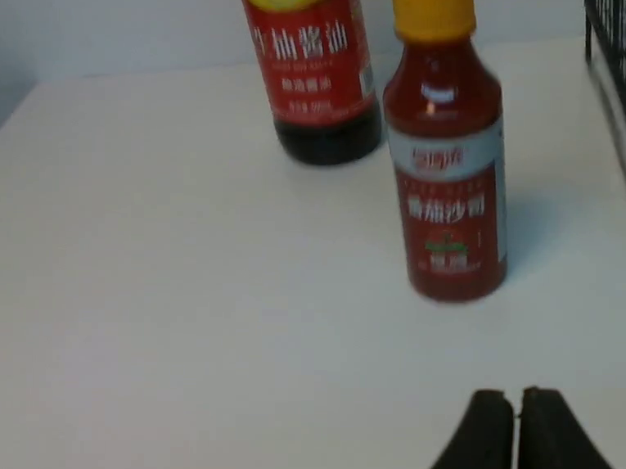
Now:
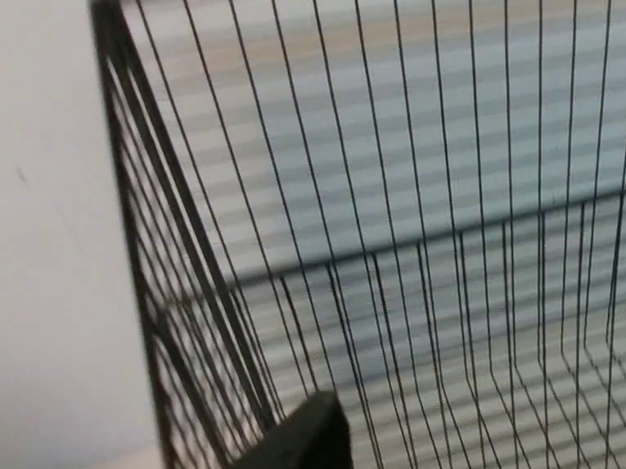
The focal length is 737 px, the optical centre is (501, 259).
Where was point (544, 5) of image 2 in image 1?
out of view
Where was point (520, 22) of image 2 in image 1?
out of view
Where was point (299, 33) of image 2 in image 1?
out of view
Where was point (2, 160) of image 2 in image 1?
out of view
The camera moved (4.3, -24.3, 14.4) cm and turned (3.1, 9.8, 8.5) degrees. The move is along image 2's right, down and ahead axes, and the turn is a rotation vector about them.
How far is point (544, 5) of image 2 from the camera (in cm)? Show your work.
Same point in image 1: out of view, so can't triangulate
Depth ≈ 32.3 cm
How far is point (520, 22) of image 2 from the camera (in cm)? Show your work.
Same point in image 1: out of view, so can't triangulate
Depth ≈ 32.3 cm
